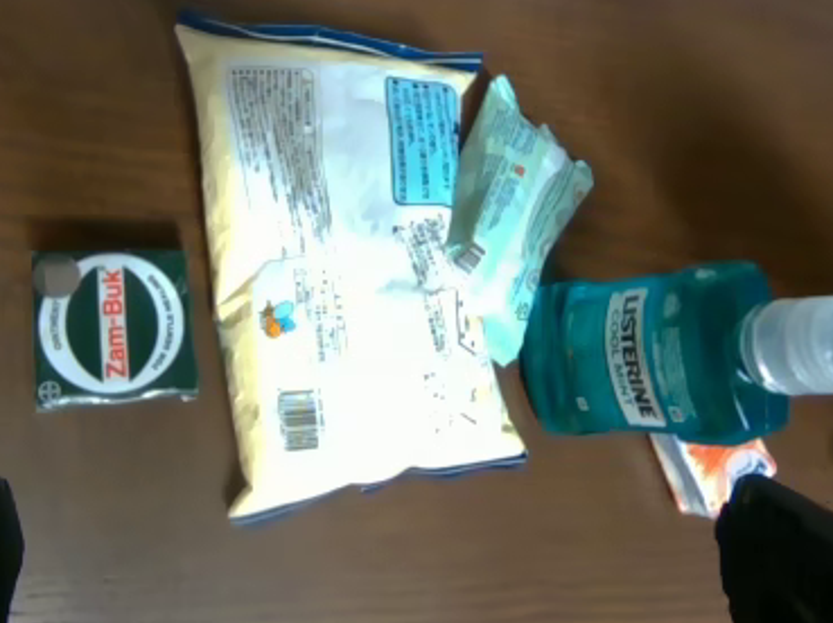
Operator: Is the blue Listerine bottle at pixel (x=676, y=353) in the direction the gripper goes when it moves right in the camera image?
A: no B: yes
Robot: B
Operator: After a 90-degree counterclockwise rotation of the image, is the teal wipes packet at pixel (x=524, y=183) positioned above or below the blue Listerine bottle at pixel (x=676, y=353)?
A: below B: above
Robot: A
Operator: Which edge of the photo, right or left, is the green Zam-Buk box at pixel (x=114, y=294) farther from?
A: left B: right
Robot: B
